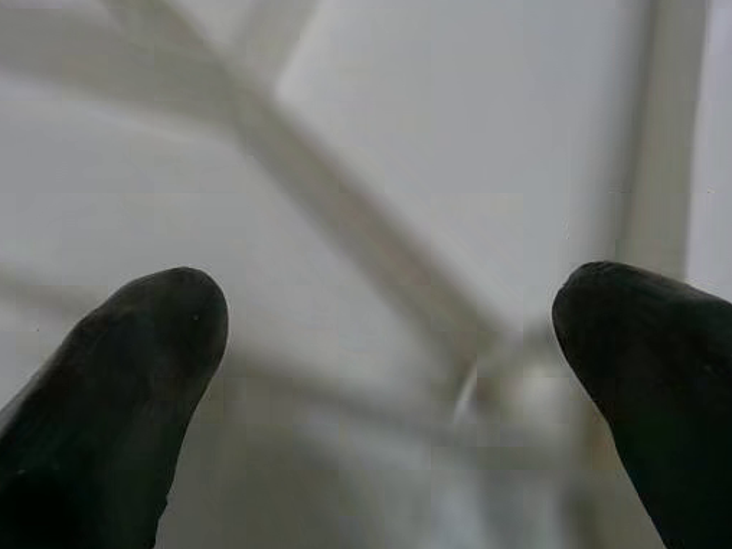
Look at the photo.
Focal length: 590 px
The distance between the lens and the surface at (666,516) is 73 mm.
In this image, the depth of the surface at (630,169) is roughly 137 mm.
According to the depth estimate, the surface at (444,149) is 143 mm from the camera.
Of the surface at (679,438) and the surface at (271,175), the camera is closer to the surface at (679,438).
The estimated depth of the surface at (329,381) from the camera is 116 mm.
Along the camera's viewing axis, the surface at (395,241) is 130 mm out.
